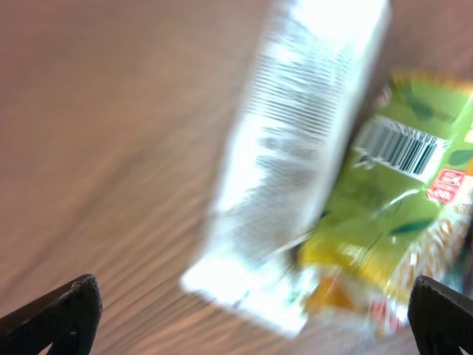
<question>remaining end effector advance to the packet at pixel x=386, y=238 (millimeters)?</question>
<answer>62 mm</answer>
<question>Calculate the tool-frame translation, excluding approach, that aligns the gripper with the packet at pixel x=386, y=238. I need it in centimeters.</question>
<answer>Right by 6.7 cm; down by 2.4 cm</answer>
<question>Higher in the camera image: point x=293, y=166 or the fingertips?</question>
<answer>Point x=293, y=166</answer>
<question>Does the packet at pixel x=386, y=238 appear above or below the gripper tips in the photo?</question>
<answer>Above</answer>
